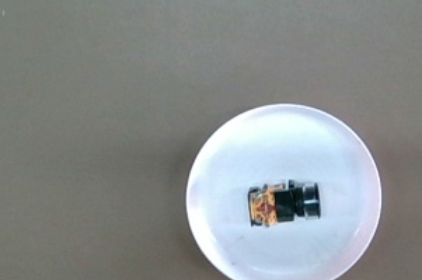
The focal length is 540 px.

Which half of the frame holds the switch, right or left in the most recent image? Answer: right
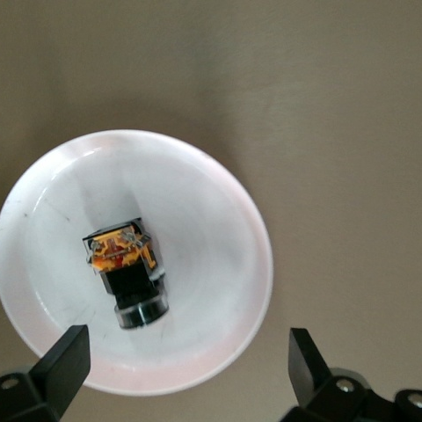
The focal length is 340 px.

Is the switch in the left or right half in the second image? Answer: left
